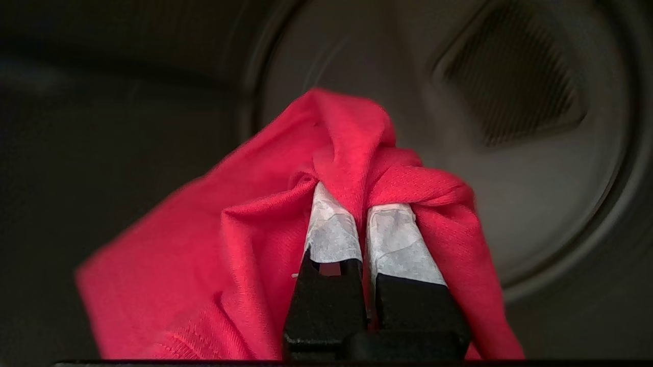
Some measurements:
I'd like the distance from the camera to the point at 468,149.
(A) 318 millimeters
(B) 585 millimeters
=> (B) 585 millimeters
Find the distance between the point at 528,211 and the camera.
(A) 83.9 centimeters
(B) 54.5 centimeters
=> (B) 54.5 centimeters
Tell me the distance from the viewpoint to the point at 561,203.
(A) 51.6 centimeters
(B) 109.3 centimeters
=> (A) 51.6 centimeters
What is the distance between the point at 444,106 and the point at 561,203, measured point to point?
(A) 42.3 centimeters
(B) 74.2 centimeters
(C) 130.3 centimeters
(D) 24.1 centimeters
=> (D) 24.1 centimeters
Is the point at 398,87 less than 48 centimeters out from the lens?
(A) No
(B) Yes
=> (A) No
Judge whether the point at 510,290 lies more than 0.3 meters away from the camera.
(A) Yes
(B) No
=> (A) Yes
